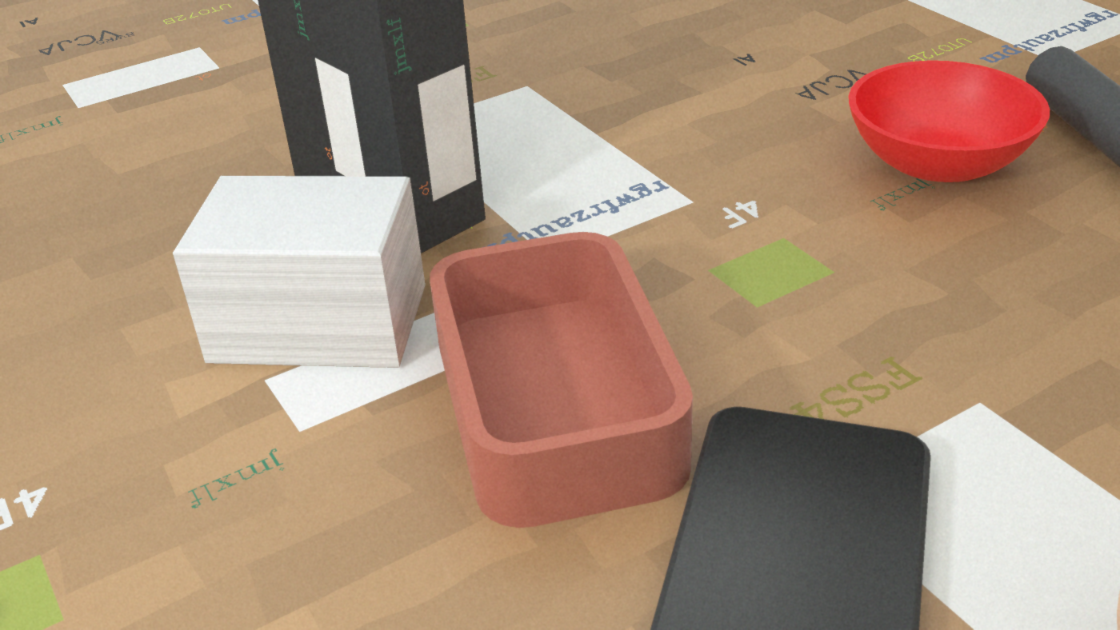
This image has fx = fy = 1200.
- Tell me which of the block seen at [303, 270] and the bowl seen at [946, 117] sits nearer to the lens. Reply in plain English.
- The block is the nearer one.
- What distance is the tray seen at [560, 374] from the camera at? Reply in plain English.
- The camera is 409 mm from the tray seen at [560, 374].
- If I'm looking through this camera, how far away is the spot at [349, 212]? Reply in plain English.
- 411 mm.
- Can you measure the spot at [294, 589] to the spot at [408, 68]? Reply in plain English.
- roughly 191 mm
- Can you estimate how far the tray seen at [560, 374] is from the bowl seen at [946, 117]? Reply in plain English.
- I'd say 235 mm.
- Check if the spot at [408, 68] is closer to camera than the spot at [766, 566].
- No
- Give the depth of the spot at [894, 73] relative to the camera. Reply in plain English.
- Close to 527 mm.
